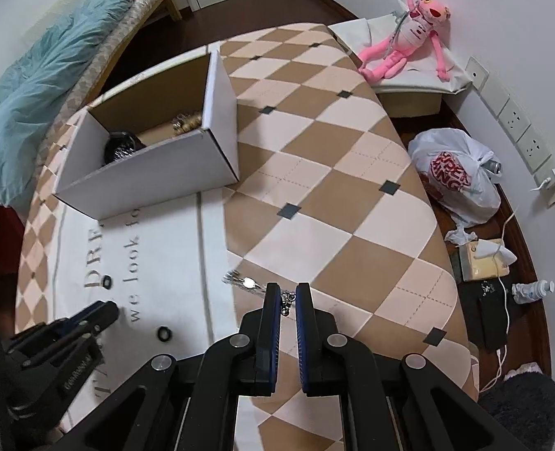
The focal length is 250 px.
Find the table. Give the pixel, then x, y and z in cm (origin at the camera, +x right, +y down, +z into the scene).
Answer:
(330, 193), at (4.2, -2.6, 19.8)

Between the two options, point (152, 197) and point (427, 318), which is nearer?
point (427, 318)

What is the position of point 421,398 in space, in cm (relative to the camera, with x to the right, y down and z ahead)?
(3.5, 4.3, 4.4)

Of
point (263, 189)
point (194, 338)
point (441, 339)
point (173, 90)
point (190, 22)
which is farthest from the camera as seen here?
point (190, 22)

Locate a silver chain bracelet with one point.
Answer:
(244, 281)

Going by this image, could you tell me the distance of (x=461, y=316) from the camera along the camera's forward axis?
0.14 m

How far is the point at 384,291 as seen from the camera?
6.41 inches

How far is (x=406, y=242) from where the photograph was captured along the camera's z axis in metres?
0.17

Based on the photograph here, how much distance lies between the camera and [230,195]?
8.45 inches

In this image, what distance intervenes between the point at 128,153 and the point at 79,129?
7.2 centimetres

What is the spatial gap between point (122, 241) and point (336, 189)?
207 millimetres

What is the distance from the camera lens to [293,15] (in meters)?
1.18

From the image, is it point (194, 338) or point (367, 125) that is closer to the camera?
point (194, 338)

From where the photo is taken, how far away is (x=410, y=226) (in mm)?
175

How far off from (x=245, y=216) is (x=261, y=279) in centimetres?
5.3

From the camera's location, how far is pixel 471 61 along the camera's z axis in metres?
0.43

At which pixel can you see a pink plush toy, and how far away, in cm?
(413,40), 52.6 cm

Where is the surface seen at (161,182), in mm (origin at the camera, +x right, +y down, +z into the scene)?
(-99, -37, 198)

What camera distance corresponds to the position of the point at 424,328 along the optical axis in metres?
0.15

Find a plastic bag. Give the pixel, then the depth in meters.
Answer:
(458, 181), 0.456 meters

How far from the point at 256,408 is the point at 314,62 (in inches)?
14.18
